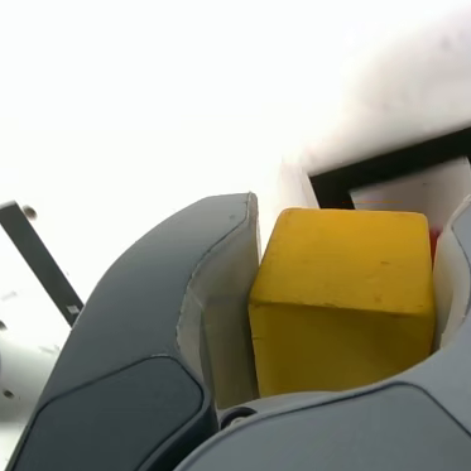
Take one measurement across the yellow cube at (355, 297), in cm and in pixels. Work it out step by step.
Real size ≈ 3.9 cm
Endpoints: (249, 304), (432, 292)
Apparent size = √((432 − 249)² + (304 − 292)²) = 183 px
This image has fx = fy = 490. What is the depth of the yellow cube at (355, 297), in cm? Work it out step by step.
Depth = focal length × real size ÷ apparent size = 490 × 3.9 ÷ 183 = 10.4 cm
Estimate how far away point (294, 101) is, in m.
0.244
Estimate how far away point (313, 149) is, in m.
0.255
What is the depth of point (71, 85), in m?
0.256
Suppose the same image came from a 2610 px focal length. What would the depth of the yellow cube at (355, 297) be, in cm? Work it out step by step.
Depth = focal length × real size ÷ apparent size = 2610 × 3.9 ÷ 183 = 55.6 cm
